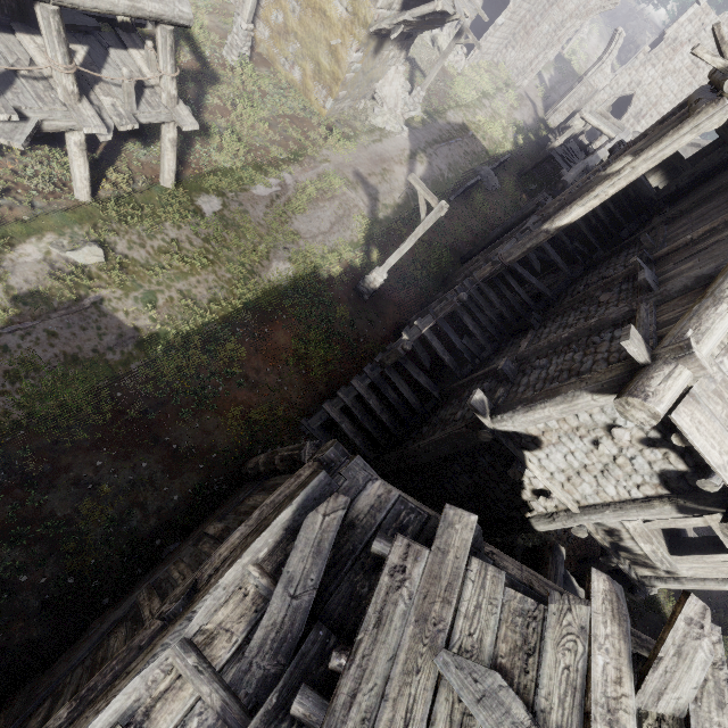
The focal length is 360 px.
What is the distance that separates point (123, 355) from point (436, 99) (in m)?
25.5

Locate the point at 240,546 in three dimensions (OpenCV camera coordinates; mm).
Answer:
(-1491, 2206, 4398)

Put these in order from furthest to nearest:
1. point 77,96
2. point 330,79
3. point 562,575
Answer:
point 330,79
point 77,96
point 562,575

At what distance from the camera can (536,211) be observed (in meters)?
14.0

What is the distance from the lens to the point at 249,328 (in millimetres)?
11523

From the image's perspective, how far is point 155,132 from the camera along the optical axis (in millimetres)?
12672

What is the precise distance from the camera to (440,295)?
15195mm

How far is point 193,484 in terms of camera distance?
8930 millimetres

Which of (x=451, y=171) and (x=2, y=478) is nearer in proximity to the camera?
(x=2, y=478)

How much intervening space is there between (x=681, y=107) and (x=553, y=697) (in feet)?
47.0

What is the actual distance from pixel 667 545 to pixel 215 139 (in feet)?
59.8

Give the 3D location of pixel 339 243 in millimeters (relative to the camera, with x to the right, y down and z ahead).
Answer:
(-1009, -4953, 15023)

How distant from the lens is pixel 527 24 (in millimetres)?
29578

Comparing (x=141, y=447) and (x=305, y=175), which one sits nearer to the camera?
(x=141, y=447)

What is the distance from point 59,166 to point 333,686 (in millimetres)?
13823

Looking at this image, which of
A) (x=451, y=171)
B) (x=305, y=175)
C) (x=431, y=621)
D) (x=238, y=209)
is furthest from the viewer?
(x=451, y=171)

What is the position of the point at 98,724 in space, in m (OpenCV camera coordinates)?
(-2.25, 3.05, 3.08)

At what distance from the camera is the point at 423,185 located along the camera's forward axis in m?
11.1

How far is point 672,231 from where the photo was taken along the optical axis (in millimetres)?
9336

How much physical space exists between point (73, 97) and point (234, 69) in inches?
406

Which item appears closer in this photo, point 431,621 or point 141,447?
point 431,621

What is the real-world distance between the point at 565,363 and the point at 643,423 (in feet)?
7.94

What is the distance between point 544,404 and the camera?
21.7ft
